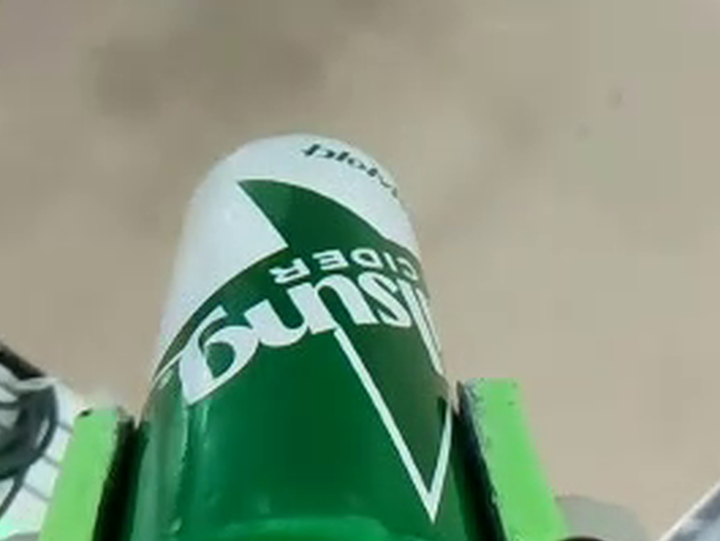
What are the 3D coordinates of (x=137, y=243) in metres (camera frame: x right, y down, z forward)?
(-0.105, -0.012, 0.462)

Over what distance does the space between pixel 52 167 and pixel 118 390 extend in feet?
0.391

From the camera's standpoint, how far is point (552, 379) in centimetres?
51.7

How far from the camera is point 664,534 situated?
0.572 metres

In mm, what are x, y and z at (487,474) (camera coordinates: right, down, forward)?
(16, 26, 125)

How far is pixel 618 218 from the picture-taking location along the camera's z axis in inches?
19.11

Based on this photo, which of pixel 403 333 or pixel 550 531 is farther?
pixel 403 333

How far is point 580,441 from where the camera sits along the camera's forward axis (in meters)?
0.535

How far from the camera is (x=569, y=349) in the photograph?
51.2cm

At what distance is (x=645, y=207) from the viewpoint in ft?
1.590

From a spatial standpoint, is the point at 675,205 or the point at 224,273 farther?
the point at 675,205

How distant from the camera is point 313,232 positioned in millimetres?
157

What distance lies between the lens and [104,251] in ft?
1.514

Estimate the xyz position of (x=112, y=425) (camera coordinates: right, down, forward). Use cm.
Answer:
(-3.4, 2.2, 13.3)

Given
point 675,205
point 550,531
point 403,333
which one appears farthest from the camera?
point 675,205

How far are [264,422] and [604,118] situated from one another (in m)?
0.381

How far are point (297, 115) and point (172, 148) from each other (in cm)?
5.9

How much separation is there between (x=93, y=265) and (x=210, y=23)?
12.9 centimetres

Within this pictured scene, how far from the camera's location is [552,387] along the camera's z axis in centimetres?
51.9

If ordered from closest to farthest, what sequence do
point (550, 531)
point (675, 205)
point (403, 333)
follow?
point (550, 531)
point (403, 333)
point (675, 205)

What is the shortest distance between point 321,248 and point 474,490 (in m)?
0.046

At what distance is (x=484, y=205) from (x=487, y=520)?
0.361m
